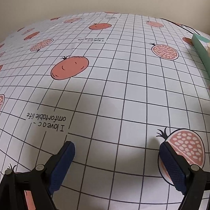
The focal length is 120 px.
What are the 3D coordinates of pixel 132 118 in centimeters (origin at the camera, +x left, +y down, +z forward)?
(-3.2, 1.5, 13.7)

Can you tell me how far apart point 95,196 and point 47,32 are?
0.483m

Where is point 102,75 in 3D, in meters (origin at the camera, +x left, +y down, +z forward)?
(0.005, -0.046, 0.182)

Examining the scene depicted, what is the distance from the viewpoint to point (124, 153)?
0.115 metres

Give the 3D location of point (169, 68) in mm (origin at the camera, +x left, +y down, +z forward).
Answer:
(-114, -68, 189)

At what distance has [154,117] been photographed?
13.6cm

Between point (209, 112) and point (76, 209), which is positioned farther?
point (209, 112)

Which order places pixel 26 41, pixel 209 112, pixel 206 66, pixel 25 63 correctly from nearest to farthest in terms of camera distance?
pixel 209 112, pixel 206 66, pixel 25 63, pixel 26 41

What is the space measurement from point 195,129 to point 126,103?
98 millimetres

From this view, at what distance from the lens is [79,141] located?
12.5 cm

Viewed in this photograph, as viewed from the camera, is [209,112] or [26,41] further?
[26,41]

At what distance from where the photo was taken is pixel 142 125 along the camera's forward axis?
0.430ft

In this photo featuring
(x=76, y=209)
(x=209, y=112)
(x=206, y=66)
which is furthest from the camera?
(x=206, y=66)

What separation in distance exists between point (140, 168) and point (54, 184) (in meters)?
0.081

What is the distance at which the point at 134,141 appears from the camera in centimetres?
12.1

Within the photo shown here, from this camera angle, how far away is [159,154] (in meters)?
0.105

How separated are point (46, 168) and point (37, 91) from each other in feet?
0.461

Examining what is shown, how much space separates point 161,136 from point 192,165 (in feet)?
0.201

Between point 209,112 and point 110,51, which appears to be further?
point 110,51

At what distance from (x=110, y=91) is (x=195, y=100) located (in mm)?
129

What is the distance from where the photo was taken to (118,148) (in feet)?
0.388

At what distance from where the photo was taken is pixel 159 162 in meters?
0.105

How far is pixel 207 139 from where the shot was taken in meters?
0.110
